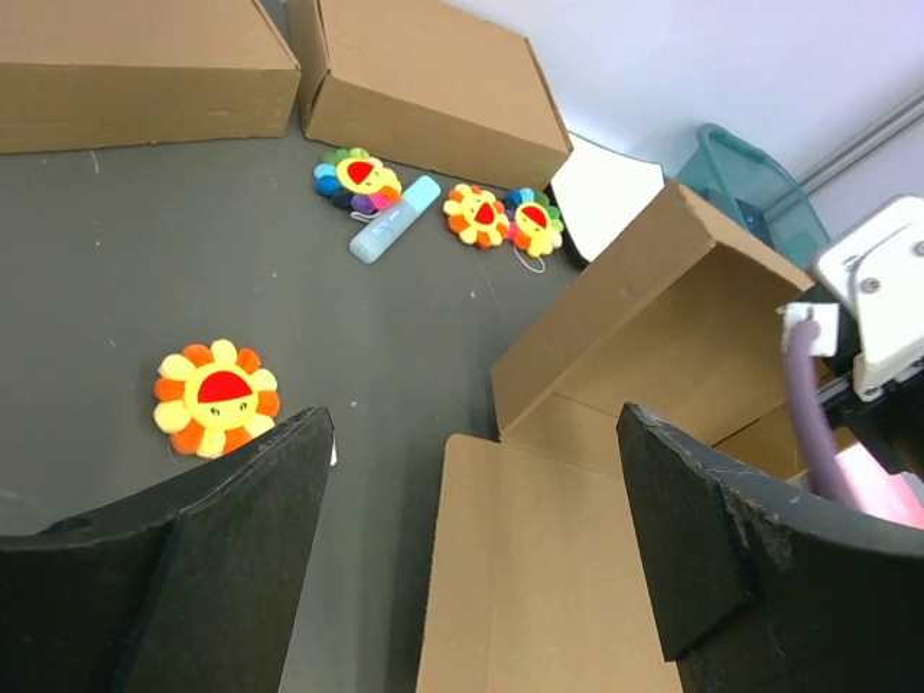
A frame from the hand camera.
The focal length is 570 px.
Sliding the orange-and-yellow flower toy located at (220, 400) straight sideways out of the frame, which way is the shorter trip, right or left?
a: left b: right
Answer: a: left
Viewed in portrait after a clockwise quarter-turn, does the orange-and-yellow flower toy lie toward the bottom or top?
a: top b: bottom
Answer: a: top
